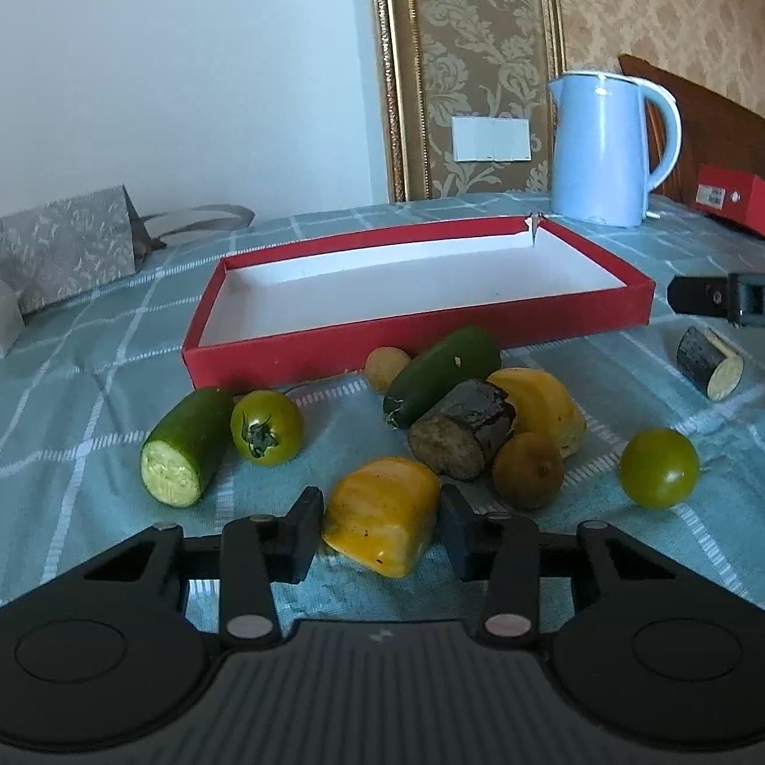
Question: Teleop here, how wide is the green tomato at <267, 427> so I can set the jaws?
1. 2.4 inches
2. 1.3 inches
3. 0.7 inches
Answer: 2

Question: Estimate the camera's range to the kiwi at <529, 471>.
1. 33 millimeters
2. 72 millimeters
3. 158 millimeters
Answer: 3

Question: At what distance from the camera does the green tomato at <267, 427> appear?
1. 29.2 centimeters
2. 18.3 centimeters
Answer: 2

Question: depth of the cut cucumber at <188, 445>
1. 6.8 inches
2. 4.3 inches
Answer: 1

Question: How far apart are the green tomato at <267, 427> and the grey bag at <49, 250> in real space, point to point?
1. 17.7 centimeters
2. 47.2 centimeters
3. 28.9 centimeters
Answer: 2

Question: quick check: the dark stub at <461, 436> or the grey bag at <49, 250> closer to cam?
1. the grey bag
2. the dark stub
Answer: 2

